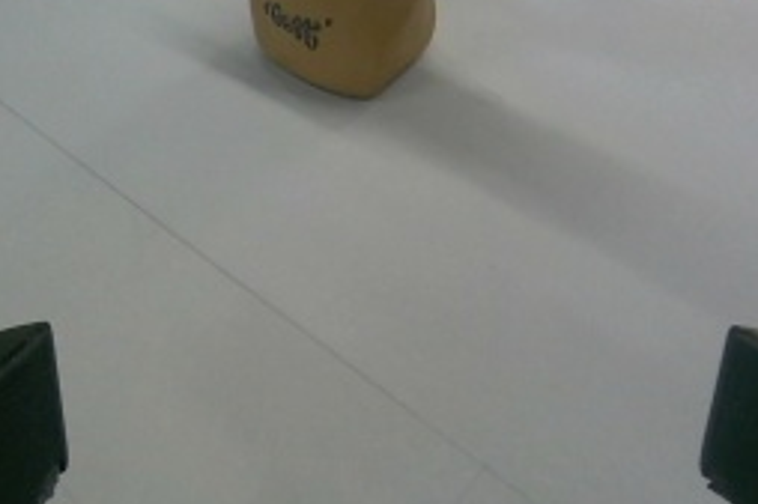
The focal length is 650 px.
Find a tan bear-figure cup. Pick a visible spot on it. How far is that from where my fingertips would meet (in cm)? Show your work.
Where the fingertips would meet: at (372, 350), depth ≈ 11.2 cm
Tan bear-figure cup: at (341, 7), depth ≈ 25.6 cm
Ahead = object depth - fingertip depth = 25.6 - 11.2 = 14.4 cm
Right of the fingertips ≈ -0.1 cm
Down from the fingertips ≈ -12.7 cm
Distance = √(ahead² + right² + down²) = √(14.4² + (-0.1)² + (-12.7)²) = 19.2 cm
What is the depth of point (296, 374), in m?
0.223
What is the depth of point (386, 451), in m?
0.207
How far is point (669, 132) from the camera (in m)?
0.276
